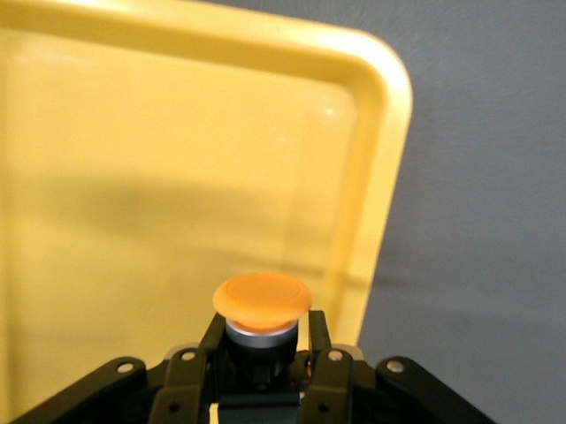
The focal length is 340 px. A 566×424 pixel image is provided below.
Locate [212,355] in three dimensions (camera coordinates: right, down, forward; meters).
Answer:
(-0.026, 0.051, 0.123)

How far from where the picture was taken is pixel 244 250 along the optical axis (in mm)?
230

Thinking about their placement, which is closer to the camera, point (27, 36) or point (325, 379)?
point (325, 379)

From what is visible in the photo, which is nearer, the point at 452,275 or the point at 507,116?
the point at 507,116

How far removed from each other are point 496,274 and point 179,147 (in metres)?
0.228

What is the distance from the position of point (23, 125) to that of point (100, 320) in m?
0.139

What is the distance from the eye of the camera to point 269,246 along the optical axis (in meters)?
0.229

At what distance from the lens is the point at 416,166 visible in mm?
217

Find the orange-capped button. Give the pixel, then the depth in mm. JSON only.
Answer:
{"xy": [261, 299], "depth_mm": 132}

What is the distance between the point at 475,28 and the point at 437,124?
0.057 m

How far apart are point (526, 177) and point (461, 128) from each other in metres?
0.055

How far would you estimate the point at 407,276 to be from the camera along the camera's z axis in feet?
0.770

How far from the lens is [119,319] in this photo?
0.243 meters

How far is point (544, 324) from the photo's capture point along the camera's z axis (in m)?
0.243

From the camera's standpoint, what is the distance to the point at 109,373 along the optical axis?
0.106 m

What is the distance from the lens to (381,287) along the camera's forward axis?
0.776 feet

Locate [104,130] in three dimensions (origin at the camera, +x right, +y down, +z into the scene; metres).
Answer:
(-0.113, -0.052, 0.212)

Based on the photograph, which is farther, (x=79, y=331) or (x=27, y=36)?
(x=79, y=331)
